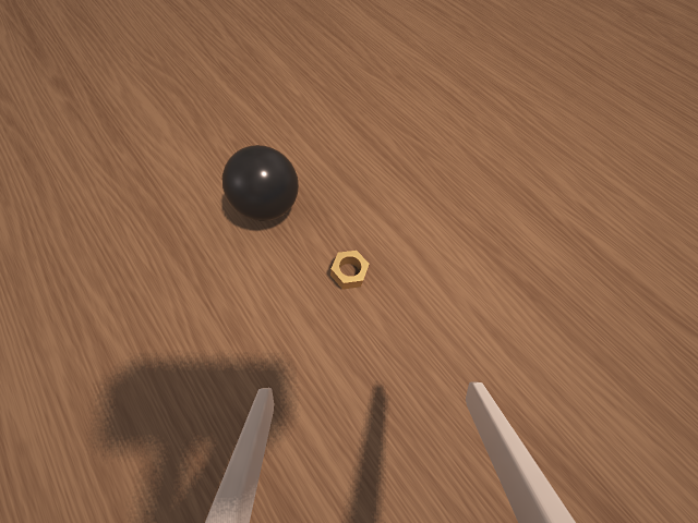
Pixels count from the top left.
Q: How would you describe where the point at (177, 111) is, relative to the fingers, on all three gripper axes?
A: That's 12.9cm to the left, 8.3cm up and 18.9cm forward.
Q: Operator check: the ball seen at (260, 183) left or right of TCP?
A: From what I can see, left.
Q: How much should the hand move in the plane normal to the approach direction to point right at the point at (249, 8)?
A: 9.4cm to the left and 17.6cm up, then it's aligned.
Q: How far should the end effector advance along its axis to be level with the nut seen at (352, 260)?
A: Roughly 9.5cm.
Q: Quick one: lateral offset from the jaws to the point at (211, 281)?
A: 8.2cm to the left.
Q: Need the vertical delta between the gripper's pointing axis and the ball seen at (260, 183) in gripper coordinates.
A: 4.7cm up in the tool frame.
